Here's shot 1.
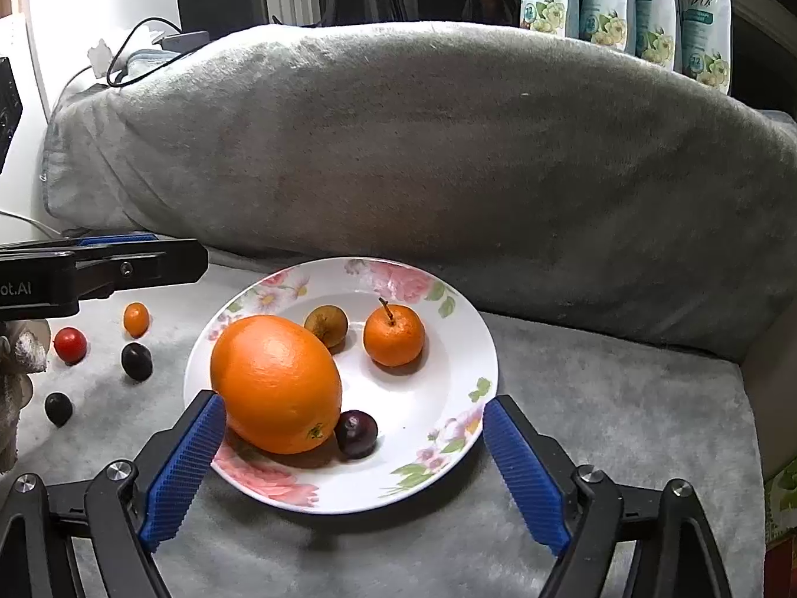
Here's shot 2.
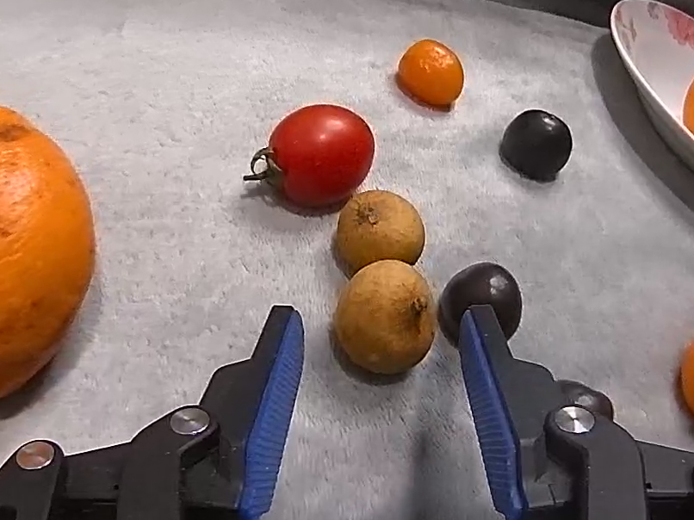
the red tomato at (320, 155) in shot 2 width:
1.3 inches
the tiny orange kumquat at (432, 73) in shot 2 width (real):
1.1 inches
